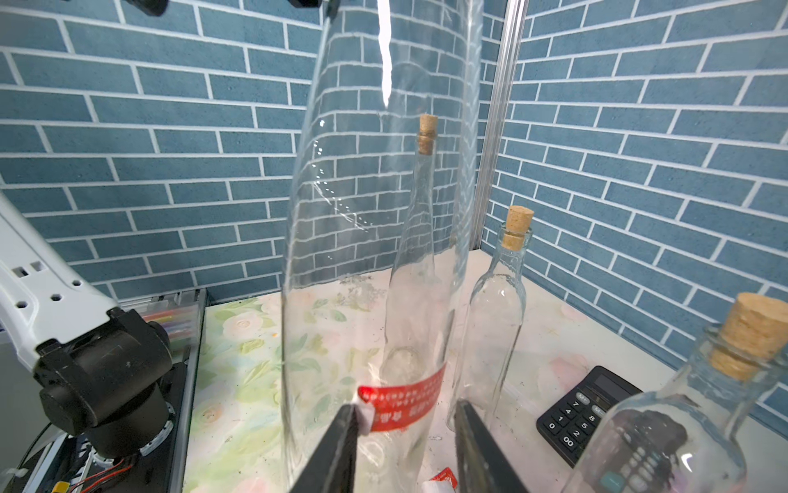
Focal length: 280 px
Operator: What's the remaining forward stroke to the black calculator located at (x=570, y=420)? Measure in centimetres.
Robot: 17.8 cm
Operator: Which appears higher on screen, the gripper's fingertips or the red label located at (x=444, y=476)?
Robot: The gripper's fingertips
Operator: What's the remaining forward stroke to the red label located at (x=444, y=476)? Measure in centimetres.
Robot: 11.5 cm
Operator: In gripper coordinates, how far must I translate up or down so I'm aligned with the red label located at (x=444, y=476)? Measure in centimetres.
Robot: 26.2 cm down
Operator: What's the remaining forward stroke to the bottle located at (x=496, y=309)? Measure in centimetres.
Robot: 16.6 cm
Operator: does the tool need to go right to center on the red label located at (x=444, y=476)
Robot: Yes
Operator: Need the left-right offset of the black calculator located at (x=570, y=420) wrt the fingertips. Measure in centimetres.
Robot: 22.8 cm right
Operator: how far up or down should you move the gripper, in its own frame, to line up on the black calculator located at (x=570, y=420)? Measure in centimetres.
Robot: 25.9 cm down
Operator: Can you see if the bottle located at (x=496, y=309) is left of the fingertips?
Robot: No
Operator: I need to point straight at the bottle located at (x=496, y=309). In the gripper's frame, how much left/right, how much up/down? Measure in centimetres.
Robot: 9.8 cm right, then 8.2 cm down
